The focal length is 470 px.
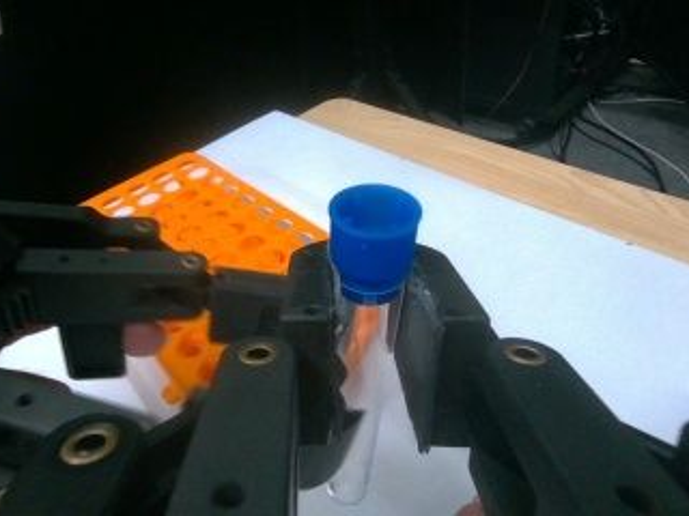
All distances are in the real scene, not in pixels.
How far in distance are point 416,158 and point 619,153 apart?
1285mm

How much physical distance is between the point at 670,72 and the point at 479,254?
5.231ft

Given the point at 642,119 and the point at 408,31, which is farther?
the point at 642,119

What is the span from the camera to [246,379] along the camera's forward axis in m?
0.06

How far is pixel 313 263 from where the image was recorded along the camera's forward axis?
0.09m

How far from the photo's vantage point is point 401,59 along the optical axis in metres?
1.49

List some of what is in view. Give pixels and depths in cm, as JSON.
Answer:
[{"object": "blue cap", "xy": [375, 237], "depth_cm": 7.1}, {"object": "test tube", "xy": [362, 355], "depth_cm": 9.0}]

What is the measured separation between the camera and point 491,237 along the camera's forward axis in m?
0.34

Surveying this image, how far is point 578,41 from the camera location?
1.52 meters

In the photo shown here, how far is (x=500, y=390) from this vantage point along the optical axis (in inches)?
2.54

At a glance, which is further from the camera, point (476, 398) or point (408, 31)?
point (408, 31)

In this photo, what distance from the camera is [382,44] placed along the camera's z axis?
1460 mm

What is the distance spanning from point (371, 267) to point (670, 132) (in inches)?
71.74

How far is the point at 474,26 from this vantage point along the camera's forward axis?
4.433ft

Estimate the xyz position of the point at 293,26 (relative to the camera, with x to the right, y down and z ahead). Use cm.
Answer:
(-14.2, -64.6, 129.5)

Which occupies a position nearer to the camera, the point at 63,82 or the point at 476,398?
the point at 476,398

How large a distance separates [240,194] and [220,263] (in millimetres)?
75

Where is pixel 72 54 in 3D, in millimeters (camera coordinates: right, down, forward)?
(-517, -387, 854)
